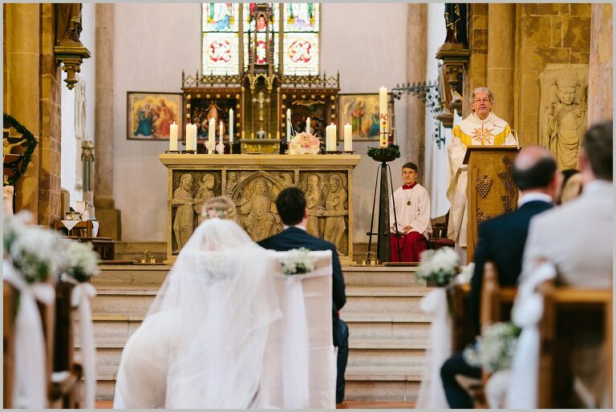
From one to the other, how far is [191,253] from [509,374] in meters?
2.34

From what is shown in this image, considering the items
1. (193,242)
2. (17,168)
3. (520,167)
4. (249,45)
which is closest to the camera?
(520,167)

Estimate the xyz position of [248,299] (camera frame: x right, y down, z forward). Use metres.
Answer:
(-0.34, 0.53, 5.72)

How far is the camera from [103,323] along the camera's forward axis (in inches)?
314

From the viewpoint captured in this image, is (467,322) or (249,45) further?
(249,45)

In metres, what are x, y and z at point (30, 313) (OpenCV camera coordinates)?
(-1.03, 0.40, 3.73)

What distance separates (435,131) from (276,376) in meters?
11.9

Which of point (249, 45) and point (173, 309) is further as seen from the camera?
point (249, 45)

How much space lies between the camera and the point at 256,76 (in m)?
17.5

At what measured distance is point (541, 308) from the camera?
3596 millimetres

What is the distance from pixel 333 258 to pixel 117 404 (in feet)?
5.04

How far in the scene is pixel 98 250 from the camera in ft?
47.1

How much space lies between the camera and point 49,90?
39.7ft

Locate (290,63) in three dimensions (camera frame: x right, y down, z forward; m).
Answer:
(-0.34, -2.81, 19.83)

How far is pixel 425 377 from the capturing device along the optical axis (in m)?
5.31

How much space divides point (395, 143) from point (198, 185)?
29.3 ft

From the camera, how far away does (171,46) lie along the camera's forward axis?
1962cm

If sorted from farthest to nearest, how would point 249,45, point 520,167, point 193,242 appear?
point 249,45
point 193,242
point 520,167

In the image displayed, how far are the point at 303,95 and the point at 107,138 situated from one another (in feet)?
13.2

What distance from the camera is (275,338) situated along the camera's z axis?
19.4 ft

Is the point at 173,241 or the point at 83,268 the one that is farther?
the point at 173,241

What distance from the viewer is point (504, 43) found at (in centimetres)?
1244

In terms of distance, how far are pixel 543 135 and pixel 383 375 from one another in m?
5.69
